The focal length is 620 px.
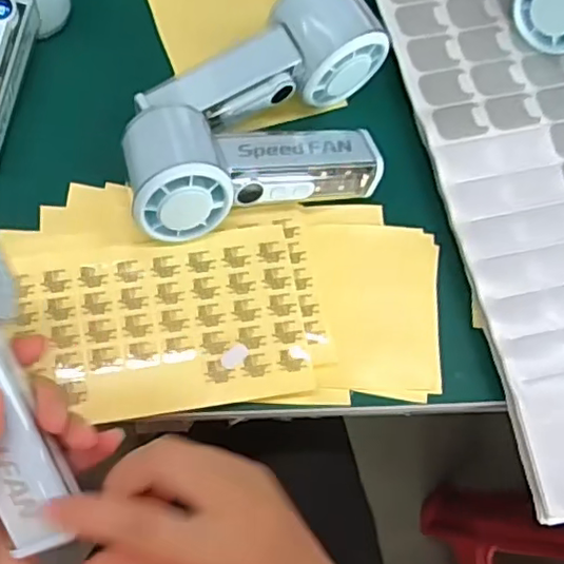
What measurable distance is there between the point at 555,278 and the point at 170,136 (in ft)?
0.833

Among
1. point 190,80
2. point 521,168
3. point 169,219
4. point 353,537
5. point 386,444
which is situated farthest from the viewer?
point 386,444

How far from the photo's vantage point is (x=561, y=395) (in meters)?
0.406

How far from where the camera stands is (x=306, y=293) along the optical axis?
15.28 inches

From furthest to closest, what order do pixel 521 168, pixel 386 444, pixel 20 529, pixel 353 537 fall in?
pixel 386 444 → pixel 353 537 → pixel 521 168 → pixel 20 529

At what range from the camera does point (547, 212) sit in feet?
1.473

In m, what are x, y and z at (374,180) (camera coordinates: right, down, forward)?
(0.052, -0.058, 0.414)

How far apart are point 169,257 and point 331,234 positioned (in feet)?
0.340

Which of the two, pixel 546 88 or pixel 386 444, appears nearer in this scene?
pixel 546 88

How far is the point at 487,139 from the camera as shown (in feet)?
1.494

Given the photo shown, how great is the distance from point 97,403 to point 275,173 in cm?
17.0

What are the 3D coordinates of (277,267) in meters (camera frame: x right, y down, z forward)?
(-0.005, -0.007, 0.389)

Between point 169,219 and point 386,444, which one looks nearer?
point 169,219

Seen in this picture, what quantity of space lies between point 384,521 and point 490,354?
0.800 metres

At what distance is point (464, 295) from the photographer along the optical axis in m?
0.429

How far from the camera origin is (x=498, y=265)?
424mm

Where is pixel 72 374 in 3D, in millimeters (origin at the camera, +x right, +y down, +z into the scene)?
(-119, 53, 334)

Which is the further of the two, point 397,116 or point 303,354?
point 397,116

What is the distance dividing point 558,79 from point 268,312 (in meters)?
0.263

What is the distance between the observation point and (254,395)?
1.188 feet

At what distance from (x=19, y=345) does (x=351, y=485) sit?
0.346 meters

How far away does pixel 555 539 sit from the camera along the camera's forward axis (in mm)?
849

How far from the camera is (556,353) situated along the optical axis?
41.3 cm
